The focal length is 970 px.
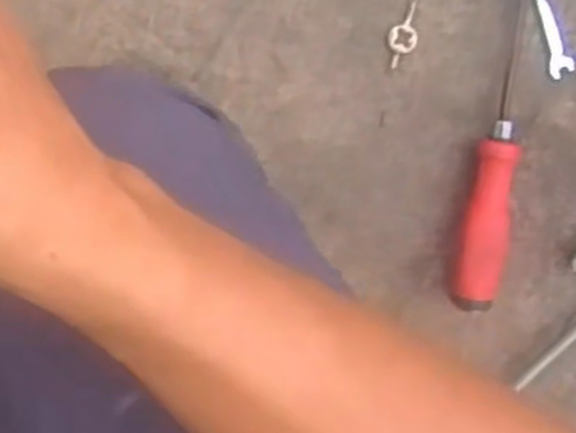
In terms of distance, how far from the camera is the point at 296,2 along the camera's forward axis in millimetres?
610

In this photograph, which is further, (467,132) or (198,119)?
(467,132)

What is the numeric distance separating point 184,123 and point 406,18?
0.22 m

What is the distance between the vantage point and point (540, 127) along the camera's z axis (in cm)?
62.3

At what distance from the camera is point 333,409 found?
0.884ft

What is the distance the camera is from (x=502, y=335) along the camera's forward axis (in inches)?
25.73

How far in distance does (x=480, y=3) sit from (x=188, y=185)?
278mm

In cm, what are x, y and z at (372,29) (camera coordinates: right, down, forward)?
(5.4, -11.9, 61.0)

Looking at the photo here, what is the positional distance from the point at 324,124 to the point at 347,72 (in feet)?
0.12

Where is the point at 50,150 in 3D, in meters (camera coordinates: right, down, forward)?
(-0.065, -0.018, 0.263)

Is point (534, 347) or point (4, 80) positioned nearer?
point (4, 80)

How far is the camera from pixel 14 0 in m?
0.61

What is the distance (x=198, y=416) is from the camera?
11.22 inches

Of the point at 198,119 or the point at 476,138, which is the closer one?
the point at 198,119

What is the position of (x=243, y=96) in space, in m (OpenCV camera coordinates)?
(-0.029, -0.078, 0.627)

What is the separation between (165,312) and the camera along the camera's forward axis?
26.7cm

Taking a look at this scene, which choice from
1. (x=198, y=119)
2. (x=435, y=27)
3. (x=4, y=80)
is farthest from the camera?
(x=435, y=27)

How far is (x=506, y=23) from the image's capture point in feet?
2.00

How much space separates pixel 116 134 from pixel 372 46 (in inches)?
9.43

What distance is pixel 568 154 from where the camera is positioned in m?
0.62

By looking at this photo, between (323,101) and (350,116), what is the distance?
0.065 feet

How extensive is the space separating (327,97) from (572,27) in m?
0.16

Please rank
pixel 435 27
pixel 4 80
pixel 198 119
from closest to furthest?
pixel 4 80, pixel 198 119, pixel 435 27
